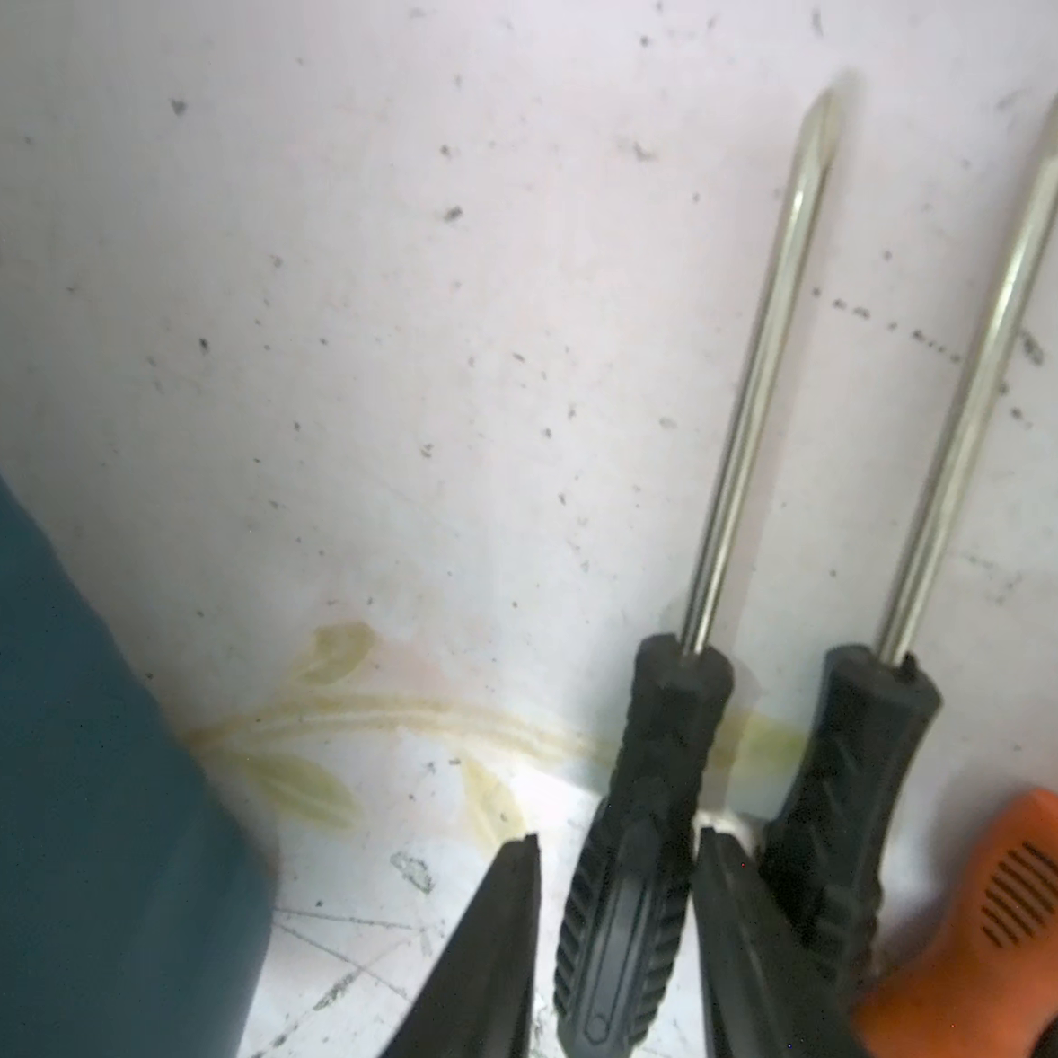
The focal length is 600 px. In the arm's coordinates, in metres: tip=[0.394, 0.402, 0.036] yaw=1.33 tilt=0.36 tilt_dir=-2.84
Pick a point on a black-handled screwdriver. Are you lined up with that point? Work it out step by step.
Black-handled screwdriver: at (667, 709)
Spot straight below the gripper: (615, 871)
Offset right in the picture ≈ 0.008 m
Offset up in the picture ≈ 0.026 m
Picture right, in the arm's axes = (cos(yaw), sin(yaw)) = (cos(1.33), sin(1.33)) = (0.238, 0.971)
Picture up, in the arm's axes = (-sin(yaw), cos(yaw)) = (-0.971, 0.238)
Move = offset right * picture right + offset up * picture up = 0.008 * (0.238, 0.971) + 0.026 * (-0.971, 0.238) = (-0.023, 0.014) m
Target = tip + move = (0.394, 0.402) + (-0.023, 0.014) = (0.371, 0.416) m
Distance to move = sqrt((-0.023)^2 + 0.014^2) = 0.027 m
Lined up (within 0.02 m)? 0.027 >= 0.02, so no
